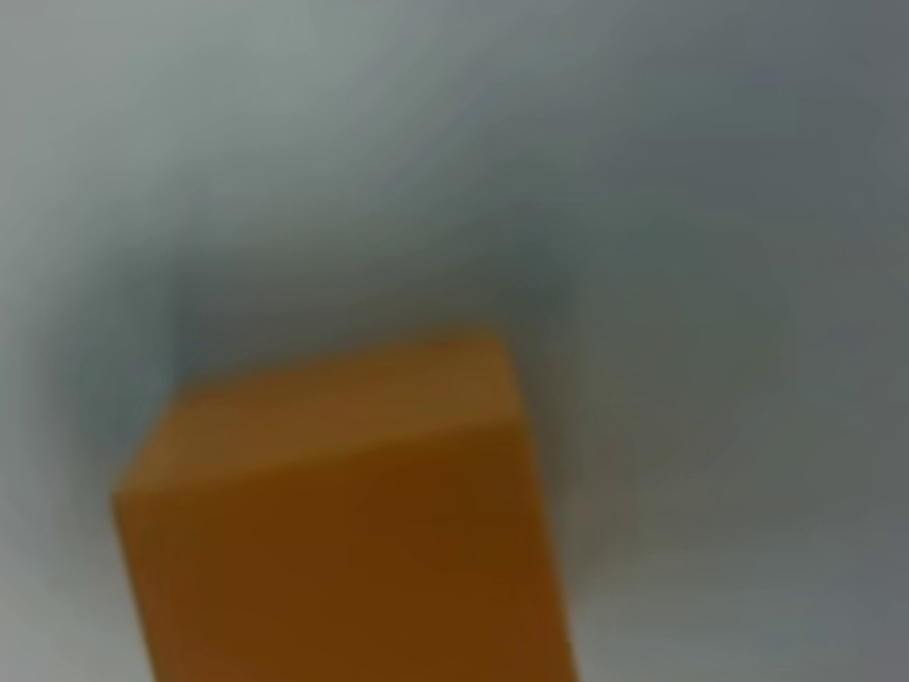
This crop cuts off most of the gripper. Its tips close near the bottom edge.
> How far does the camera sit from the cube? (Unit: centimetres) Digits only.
13
